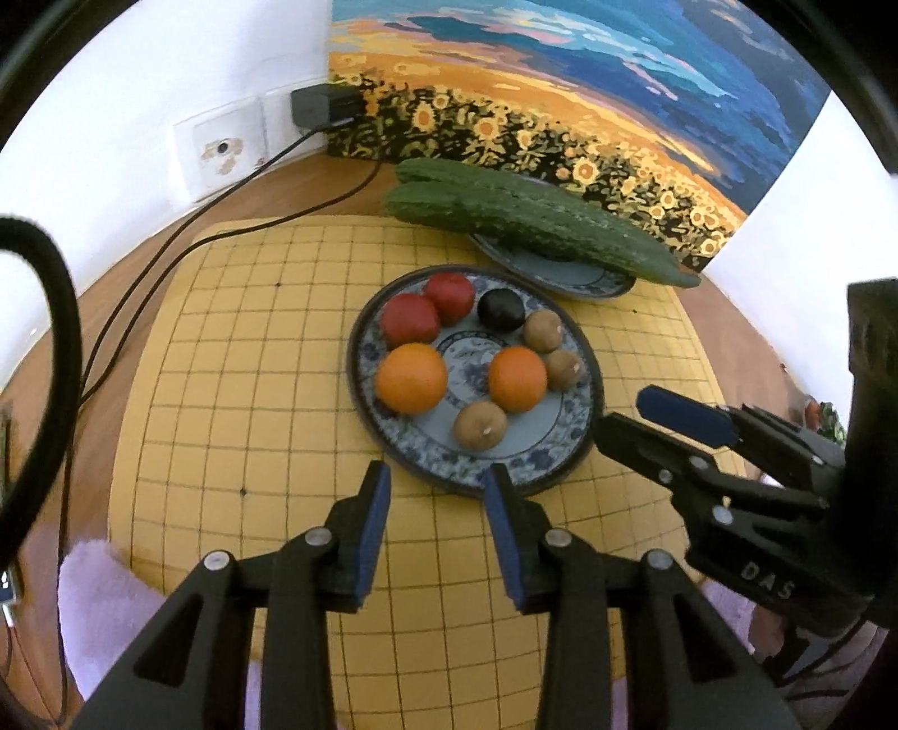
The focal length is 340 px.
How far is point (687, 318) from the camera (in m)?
0.28
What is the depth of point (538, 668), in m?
0.12
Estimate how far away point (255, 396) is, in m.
0.17
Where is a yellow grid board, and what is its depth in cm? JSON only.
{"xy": [241, 439], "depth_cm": 15.6}
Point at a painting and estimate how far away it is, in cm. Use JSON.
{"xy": [672, 135], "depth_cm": 20.9}
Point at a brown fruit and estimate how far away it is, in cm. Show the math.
Pixel: (481, 424)
Edges: (472, 450), (488, 401)
Span in the image = sqrt((488 - 472)**2 + (450 - 401)**2) = 52 px
Physical span ~ 2.4 cm
Distance = focal length * physical span / span in the image = 340 * 2.4 / 52 = 15.7 cm
